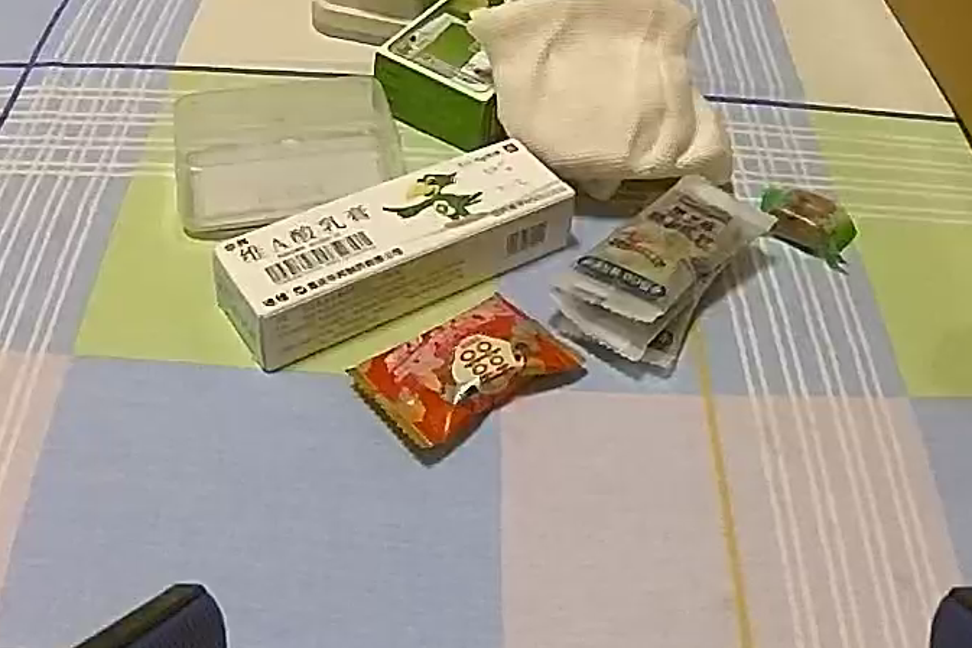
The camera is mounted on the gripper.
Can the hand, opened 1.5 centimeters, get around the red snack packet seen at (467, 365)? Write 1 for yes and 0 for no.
0

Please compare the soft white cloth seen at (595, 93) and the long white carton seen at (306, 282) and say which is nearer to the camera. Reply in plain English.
Of the soft white cloth seen at (595, 93) and the long white carton seen at (306, 282), the shallower in depth is the long white carton.

